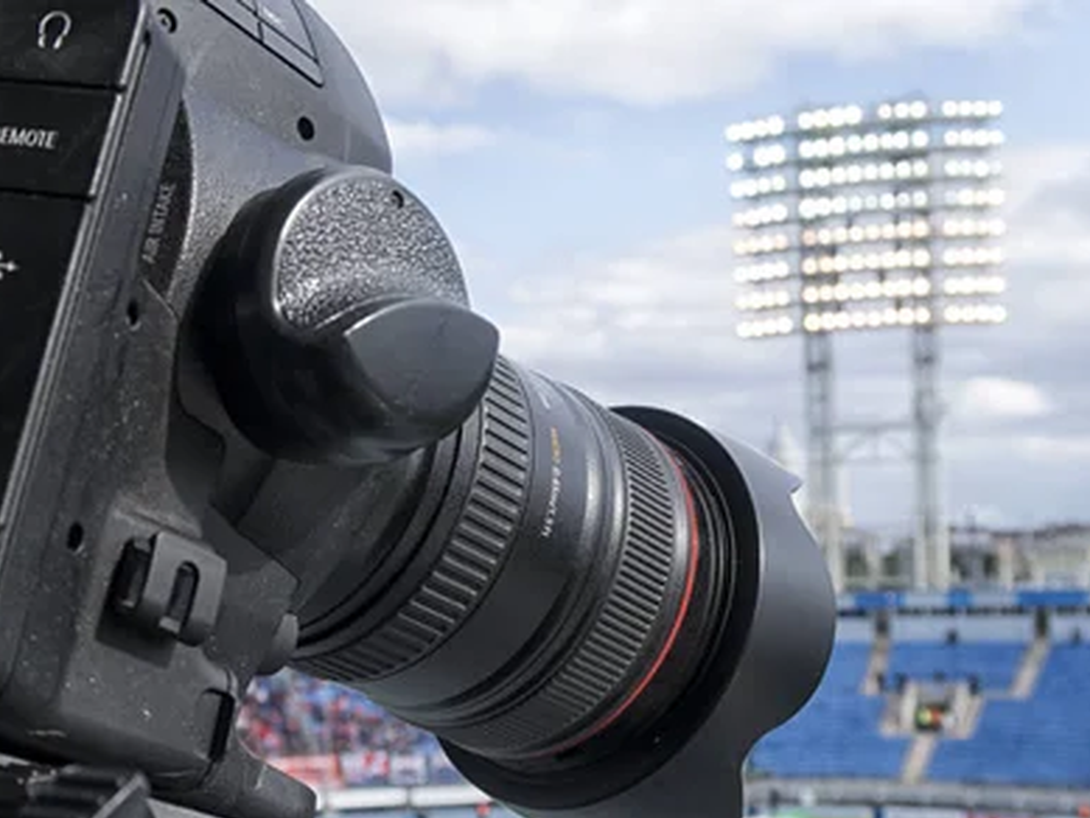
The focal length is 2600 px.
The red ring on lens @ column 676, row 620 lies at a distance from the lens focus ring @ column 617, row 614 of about 22 mm.
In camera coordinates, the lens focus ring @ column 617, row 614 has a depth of 647 mm.
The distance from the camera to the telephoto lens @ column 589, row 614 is 639 mm.
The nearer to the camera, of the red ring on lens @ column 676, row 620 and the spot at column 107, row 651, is the spot at column 107, row 651.
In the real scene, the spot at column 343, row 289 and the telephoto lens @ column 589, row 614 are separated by 156 mm, point to point.
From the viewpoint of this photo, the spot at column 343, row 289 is 508 mm away.
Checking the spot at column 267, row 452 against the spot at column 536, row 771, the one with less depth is the spot at column 267, row 452.
